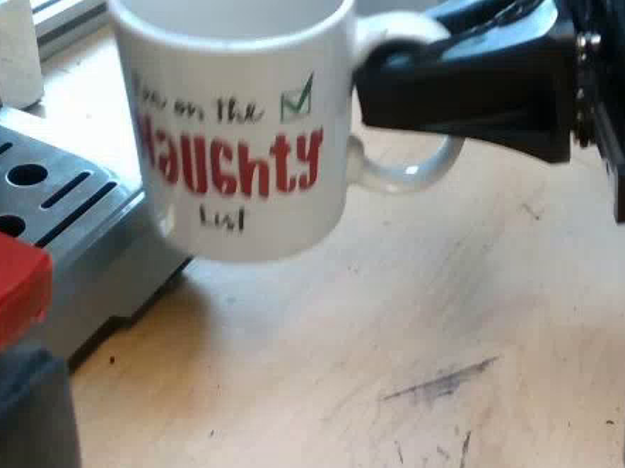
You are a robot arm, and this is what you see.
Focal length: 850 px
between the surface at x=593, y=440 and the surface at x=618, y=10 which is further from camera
the surface at x=593, y=440

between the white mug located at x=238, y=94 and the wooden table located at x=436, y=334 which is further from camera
the wooden table

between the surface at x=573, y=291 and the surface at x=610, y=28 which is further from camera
the surface at x=573, y=291

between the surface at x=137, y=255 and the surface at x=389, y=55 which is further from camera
the surface at x=137, y=255

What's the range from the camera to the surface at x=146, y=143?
0.292 metres

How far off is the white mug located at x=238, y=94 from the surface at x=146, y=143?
0.047 metres

